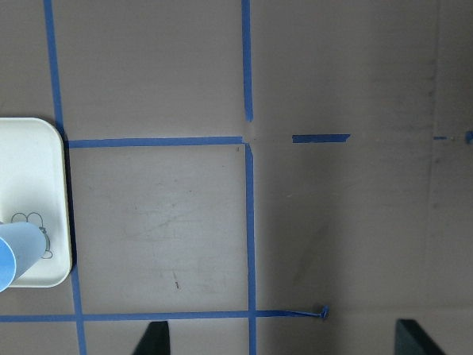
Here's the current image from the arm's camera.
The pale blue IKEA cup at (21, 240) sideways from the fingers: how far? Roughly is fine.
29 cm left
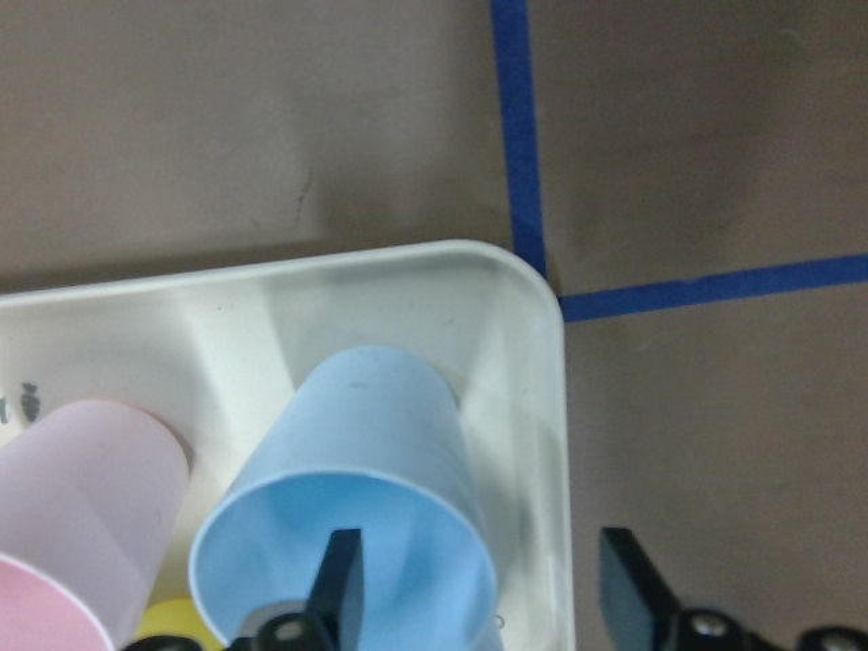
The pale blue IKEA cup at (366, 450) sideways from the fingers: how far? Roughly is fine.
3 cm left
